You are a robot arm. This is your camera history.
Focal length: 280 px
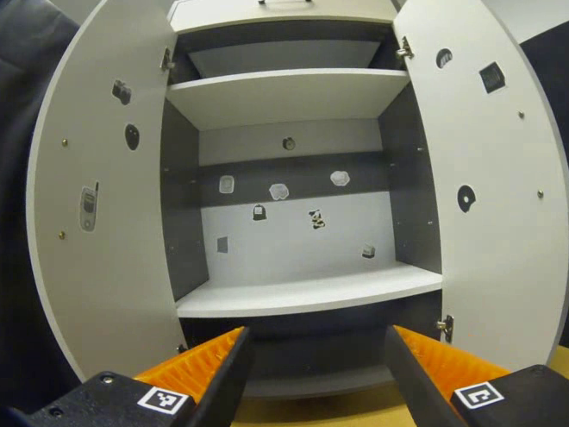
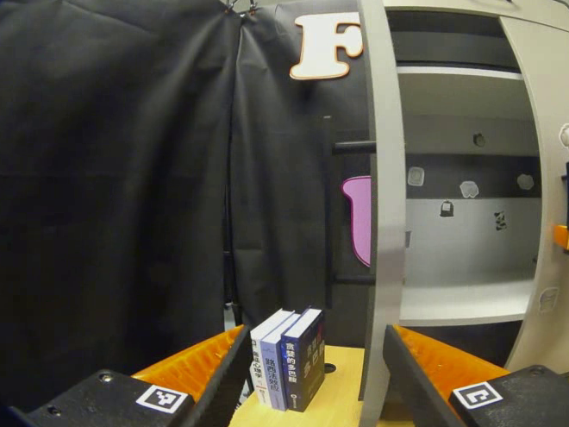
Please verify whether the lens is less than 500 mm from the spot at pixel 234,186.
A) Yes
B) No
B

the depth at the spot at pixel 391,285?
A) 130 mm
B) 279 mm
A

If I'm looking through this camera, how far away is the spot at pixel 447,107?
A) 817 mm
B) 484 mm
B

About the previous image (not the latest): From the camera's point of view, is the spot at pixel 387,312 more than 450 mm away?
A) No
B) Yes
B

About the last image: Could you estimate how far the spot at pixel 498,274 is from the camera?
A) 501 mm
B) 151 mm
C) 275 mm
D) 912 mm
A

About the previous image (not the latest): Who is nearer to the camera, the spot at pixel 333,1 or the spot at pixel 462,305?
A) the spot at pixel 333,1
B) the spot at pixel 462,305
B

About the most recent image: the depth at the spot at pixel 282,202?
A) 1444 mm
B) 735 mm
B

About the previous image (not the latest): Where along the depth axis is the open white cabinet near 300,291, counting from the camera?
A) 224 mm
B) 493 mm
B

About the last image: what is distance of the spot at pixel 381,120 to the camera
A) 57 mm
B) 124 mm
B

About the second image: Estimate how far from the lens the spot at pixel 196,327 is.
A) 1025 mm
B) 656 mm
B

